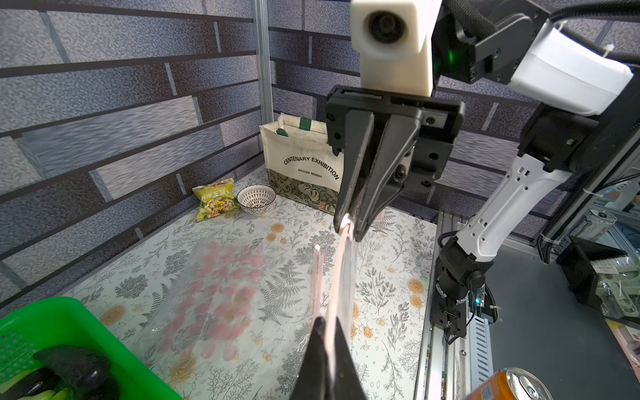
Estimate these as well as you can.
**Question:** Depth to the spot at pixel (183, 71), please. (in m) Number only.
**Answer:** 0.606

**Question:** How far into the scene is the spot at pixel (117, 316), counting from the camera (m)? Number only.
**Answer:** 0.447

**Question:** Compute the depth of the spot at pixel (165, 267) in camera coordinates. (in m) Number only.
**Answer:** 0.539

